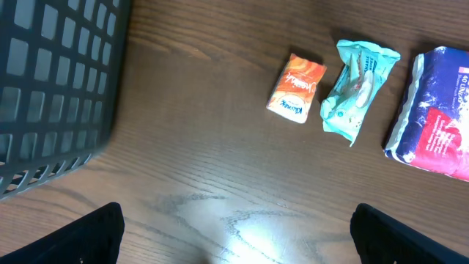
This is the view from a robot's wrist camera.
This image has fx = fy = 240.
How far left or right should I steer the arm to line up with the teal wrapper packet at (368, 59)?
15.2 cm to the right
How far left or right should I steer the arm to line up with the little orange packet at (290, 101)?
6.5 cm to the right
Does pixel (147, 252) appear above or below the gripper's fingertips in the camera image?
below
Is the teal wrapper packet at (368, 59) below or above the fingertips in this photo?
above
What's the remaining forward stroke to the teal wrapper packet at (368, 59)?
approx. 21.0 cm
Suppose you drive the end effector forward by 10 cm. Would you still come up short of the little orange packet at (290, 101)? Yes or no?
yes
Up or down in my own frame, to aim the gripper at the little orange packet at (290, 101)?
down
